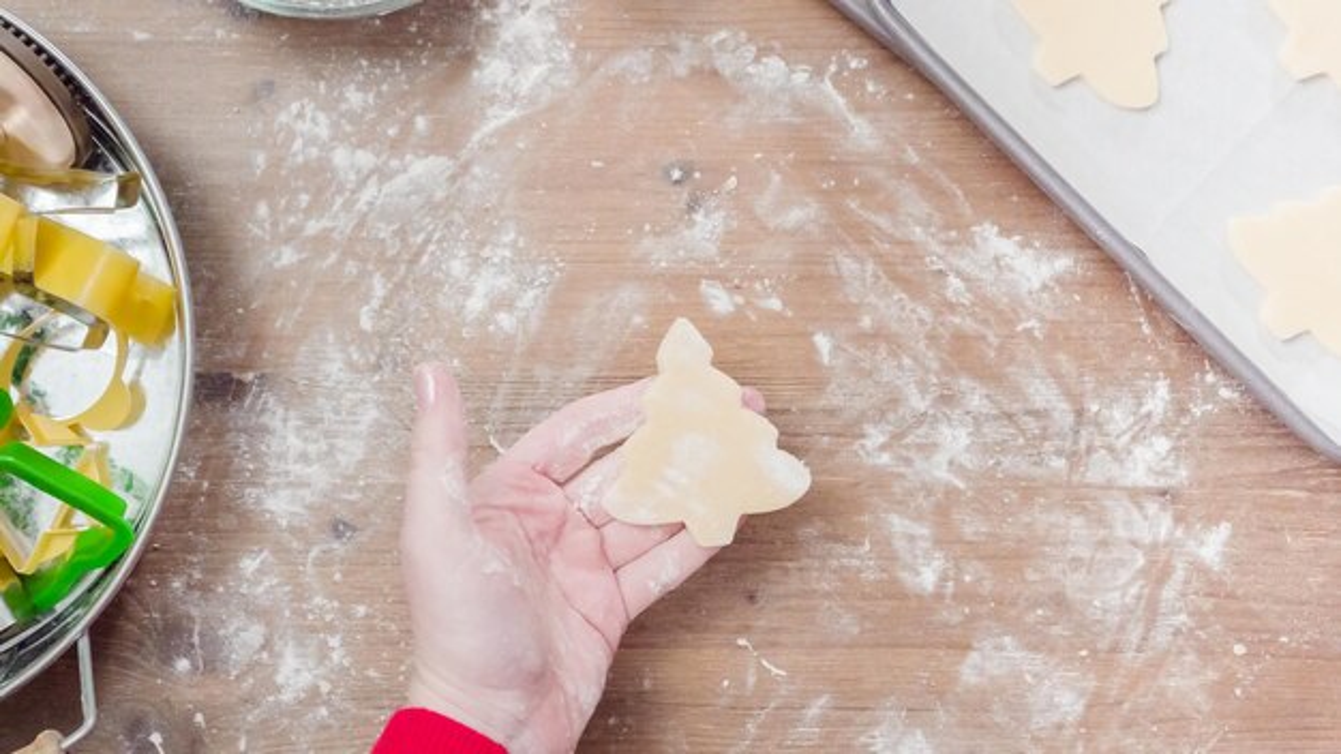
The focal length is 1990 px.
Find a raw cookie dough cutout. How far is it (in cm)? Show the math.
Location: (701, 450)
Opposite edges: (671, 326), (729, 543)
Size in pixels = √((729 − 671)² + (543 − 326)²) = 225 px
Physical size ≈ 8.8 cm
Distance from the camera = focal length × physical size ÷ size in pixels = 1990 × 8.8 ÷ 225 = 77.8 cm
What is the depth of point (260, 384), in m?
0.818
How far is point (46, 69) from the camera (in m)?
0.755
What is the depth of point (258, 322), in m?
0.818
